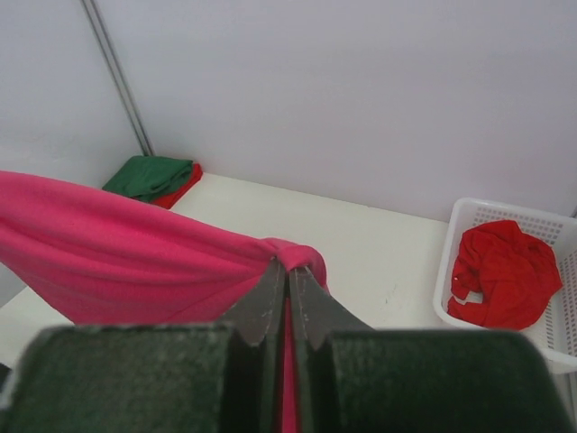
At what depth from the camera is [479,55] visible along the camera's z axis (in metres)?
0.64

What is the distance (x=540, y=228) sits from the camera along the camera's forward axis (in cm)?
74.9

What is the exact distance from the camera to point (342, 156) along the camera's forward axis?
0.89 m

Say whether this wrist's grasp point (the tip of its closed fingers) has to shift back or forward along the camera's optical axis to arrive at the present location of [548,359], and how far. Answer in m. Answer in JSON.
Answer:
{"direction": "forward", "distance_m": 0.374}

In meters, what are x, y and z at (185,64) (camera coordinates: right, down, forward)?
(-0.272, -0.409, 0.912)

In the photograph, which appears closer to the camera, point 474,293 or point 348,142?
point 474,293

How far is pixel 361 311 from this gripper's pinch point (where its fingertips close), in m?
0.61

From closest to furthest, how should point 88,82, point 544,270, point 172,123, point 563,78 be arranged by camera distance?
point 563,78 < point 544,270 < point 88,82 < point 172,123

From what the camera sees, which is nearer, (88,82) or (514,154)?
(514,154)

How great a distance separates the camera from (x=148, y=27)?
88.6 cm

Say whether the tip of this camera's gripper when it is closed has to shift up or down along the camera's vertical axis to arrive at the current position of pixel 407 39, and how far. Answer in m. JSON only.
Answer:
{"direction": "up", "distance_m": 0.365}

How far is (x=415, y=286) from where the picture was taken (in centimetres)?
75.0

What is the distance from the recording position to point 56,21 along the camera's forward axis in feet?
2.76

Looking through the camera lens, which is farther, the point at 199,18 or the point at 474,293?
the point at 199,18

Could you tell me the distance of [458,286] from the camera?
0.71m

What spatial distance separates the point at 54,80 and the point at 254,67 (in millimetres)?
505

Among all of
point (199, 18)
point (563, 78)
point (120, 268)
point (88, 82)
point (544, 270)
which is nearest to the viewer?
point (120, 268)

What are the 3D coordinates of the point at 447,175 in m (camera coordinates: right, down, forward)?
(0.363, -0.105, 0.805)

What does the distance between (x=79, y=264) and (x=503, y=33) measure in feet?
2.37

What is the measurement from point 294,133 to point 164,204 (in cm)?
43.0

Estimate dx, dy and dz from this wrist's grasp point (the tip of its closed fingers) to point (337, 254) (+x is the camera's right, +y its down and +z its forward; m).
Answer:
(0.115, 0.062, 0.686)

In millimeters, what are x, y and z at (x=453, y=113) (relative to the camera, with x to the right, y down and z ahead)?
(336, -221, 715)

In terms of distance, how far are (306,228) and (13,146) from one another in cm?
72.6

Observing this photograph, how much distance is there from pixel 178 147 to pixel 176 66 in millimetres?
269

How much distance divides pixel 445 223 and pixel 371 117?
0.33m

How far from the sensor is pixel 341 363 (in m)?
0.03

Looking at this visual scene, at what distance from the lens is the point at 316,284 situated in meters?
0.11
